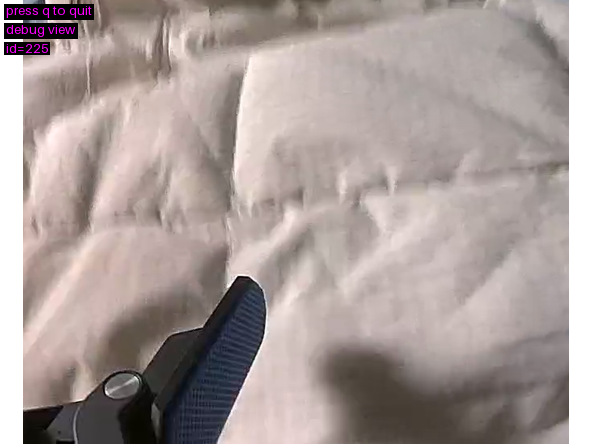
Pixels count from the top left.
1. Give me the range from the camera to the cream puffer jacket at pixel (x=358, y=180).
16.3 centimetres
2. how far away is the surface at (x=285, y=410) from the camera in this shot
13.7 centimetres
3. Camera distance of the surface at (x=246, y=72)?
21.6 centimetres
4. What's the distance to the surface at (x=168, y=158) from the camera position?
20.1 centimetres
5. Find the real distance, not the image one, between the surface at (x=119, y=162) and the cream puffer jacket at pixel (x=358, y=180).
11.3 centimetres
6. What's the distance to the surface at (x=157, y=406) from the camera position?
7.8 centimetres
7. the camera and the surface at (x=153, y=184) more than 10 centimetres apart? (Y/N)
Y
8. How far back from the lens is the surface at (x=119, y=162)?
21.3 centimetres
